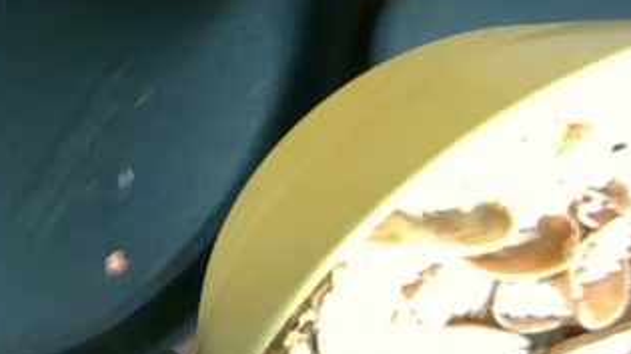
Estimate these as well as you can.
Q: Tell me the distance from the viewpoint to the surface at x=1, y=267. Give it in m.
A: 0.245 m.
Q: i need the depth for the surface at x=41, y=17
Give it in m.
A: 0.216 m.
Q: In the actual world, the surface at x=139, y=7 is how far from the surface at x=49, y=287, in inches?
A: 4.7 in.
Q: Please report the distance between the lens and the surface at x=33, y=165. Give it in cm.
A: 23.4 cm.
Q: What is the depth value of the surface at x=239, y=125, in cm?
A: 24.3 cm.
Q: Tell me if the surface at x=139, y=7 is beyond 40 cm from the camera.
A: No.
